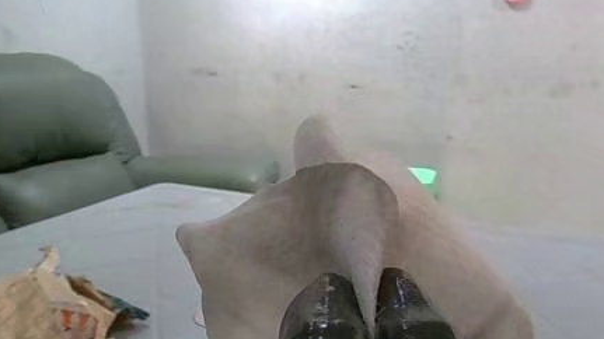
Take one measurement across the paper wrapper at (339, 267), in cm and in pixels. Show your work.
Actual span ≈ 6.2 cm
Edges: (203, 306), (461, 234)
Apparent span = √((461 − 203)² + (306 − 234)²) = 268 px
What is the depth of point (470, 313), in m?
0.127
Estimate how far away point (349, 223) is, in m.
0.102
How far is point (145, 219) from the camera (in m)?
0.833
